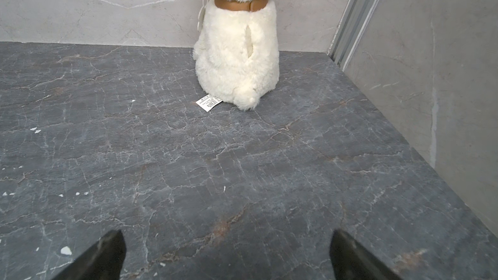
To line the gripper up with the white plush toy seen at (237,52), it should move 0.2 inches to the right and 1.5 inches up.
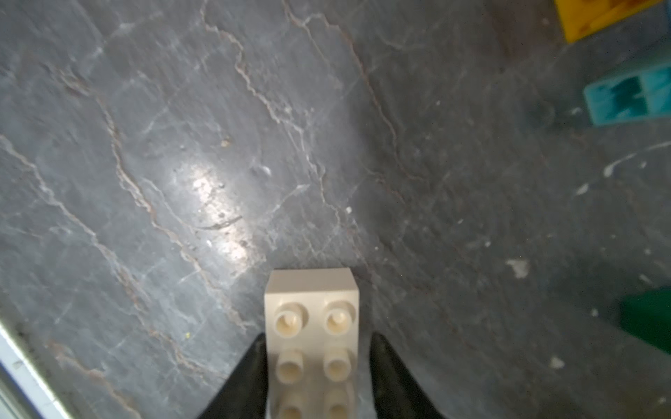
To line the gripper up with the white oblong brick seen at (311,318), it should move 0.2 inches to the left and 0.9 inches up.
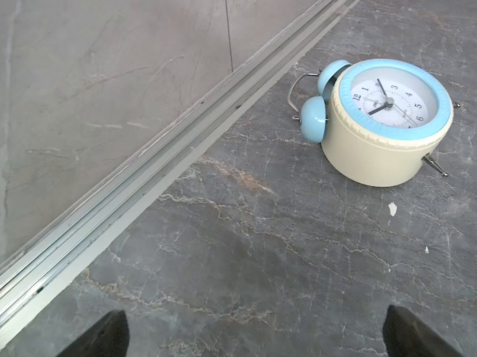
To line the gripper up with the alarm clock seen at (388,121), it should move 3.6 inches to the right and 1.4 inches up.
